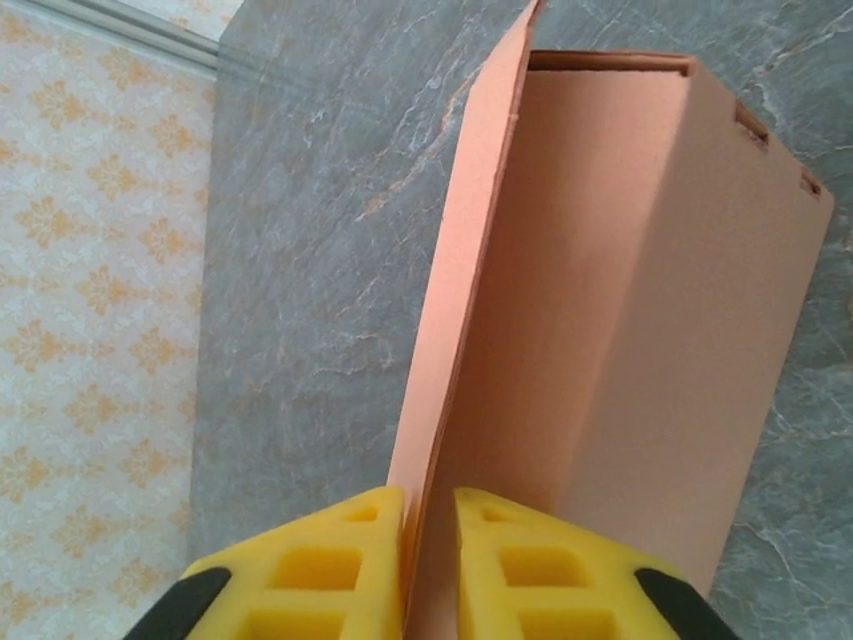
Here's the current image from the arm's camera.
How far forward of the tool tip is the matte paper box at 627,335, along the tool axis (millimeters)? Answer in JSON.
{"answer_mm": 8}

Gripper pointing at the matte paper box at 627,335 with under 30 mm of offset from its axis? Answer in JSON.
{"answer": false}

